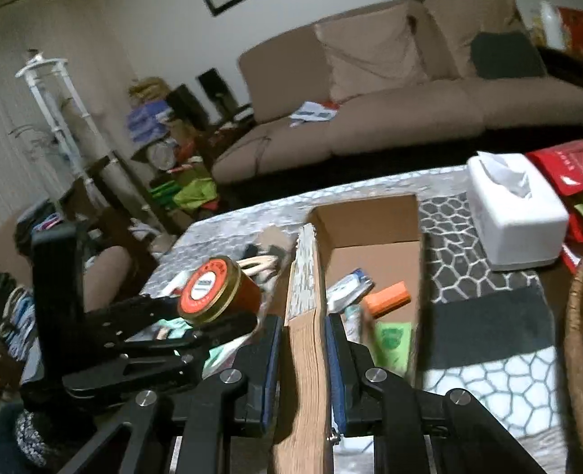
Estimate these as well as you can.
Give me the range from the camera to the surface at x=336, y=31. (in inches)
Its depth is about 45.8 in.

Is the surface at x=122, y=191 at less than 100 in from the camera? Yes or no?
yes

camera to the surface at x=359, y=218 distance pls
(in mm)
The depth is 418 mm.

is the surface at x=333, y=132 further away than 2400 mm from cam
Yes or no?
no

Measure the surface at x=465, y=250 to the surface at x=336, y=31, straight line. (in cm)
~137.2 cm

